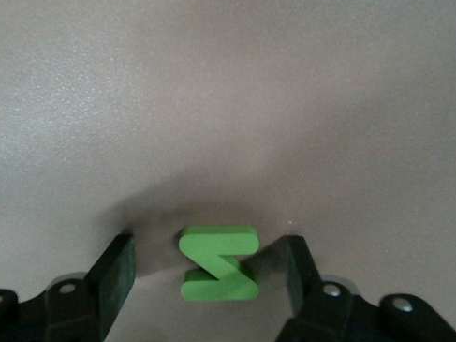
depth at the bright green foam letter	143 mm
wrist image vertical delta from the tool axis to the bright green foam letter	16 mm up
